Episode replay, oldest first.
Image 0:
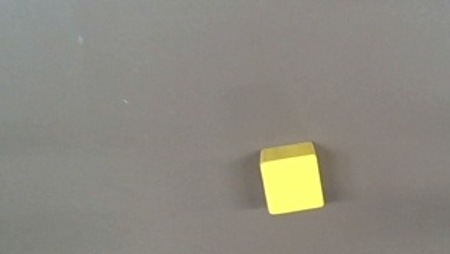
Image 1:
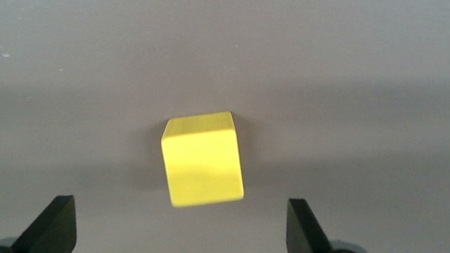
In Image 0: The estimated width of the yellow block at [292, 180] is 2.0 inches.
